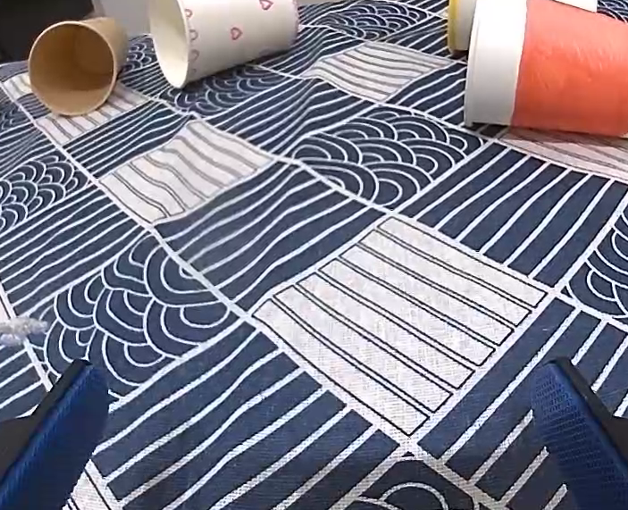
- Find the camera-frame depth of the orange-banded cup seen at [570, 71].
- 20.9 cm.
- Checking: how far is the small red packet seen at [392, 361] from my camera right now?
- This image doesn't seem to have a small red packet in it.
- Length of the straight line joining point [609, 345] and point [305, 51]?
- 30.5 cm.
